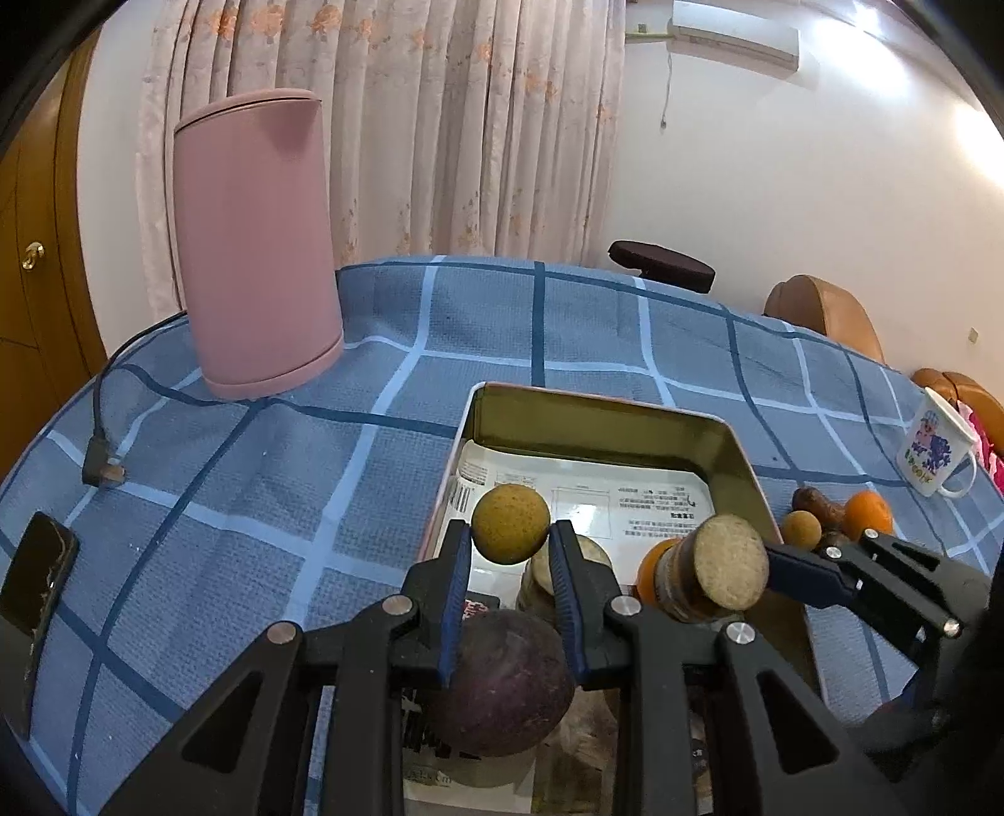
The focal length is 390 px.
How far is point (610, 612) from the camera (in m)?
0.074
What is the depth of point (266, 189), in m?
0.175
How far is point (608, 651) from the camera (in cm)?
6.7
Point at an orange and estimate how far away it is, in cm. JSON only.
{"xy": [646, 570], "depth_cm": 13.3}
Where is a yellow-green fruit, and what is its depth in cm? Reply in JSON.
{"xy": [510, 520], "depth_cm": 11.3}
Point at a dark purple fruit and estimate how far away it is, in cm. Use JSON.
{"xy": [510, 690], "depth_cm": 8.3}
